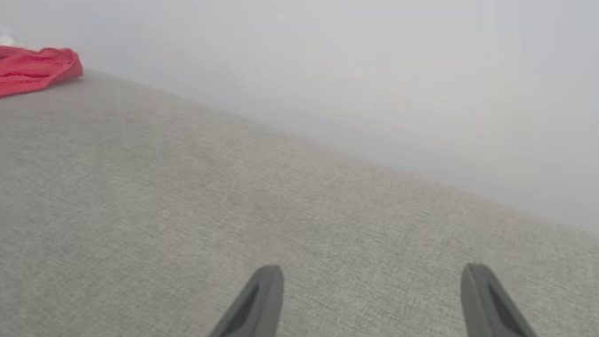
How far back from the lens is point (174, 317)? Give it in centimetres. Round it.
21 centimetres.
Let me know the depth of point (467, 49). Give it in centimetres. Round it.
40 centimetres.
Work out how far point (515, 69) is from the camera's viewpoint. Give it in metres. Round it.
0.38 metres.
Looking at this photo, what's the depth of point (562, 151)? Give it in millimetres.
396 millimetres.
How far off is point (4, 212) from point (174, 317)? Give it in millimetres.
130 millimetres.
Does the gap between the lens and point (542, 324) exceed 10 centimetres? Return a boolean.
True
